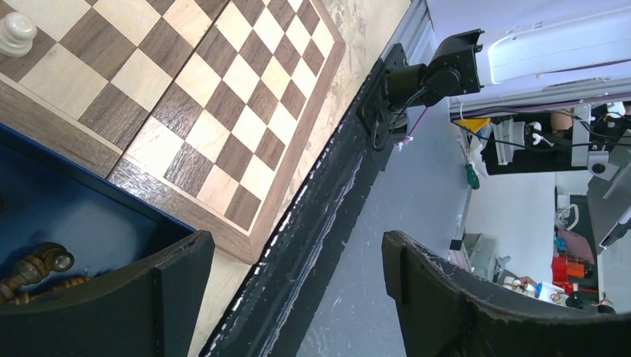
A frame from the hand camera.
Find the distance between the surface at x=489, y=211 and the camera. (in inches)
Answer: roughly 103.6 in
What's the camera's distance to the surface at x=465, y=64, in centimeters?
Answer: roughly 42.3 cm
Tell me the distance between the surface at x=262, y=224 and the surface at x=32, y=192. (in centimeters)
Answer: roughly 16.2 cm
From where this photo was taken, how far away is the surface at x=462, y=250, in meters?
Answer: roughly 0.816 m
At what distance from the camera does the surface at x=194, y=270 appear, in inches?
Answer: roughly 4.9 in
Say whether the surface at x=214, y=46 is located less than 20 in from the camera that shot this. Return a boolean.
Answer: true
